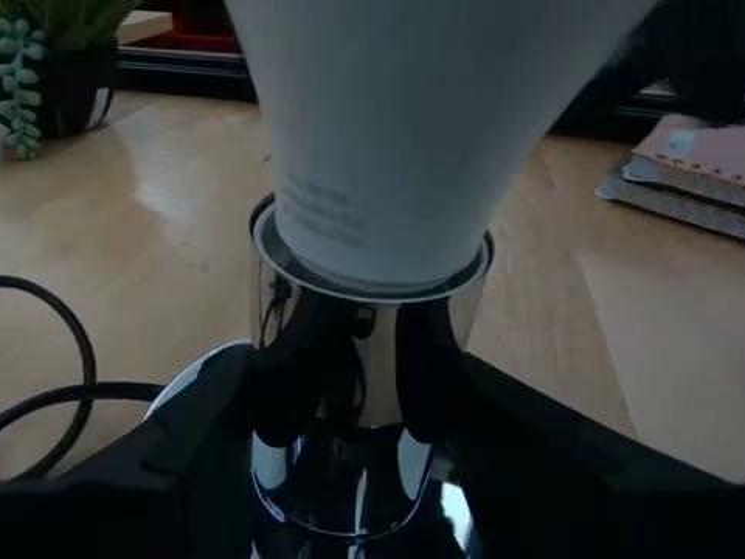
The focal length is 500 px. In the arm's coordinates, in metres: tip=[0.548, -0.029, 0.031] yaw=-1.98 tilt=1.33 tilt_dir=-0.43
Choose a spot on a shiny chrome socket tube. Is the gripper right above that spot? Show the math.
Shiny chrome socket tube: at (356, 348)
Where the gripper would land: (330, 487)
Offset right in the image ≈ -0.003 m
Offset up in the image ≈ -0.019 m (as if seen from straight overhead; perspective puts the point's pixel above the landing spot)
Image right, in the arm's axes = (cos(yaw), sin(yaw)) = (cos(-1.98), sin(-1.98)) = (-0.398, -0.917)
Image up, in the arm's axes = (-sin(yaw), cos(yaw)) = (0.917, -0.398)
Move = offset right × image right + offset up × image up = -0.003 × (-0.398, -0.917) + (-0.019) × (0.917, -0.398) = (-0.016, 0.010) m
Target = tip + move = (0.548, -0.029) + (-0.016, 0.010) = (0.532, -0.019) m
Length of the move = √((-0.016)² + 0.010²) = 0.019 m
Lined up (within 0.02 m)? 0.019 < 0.02, so yes
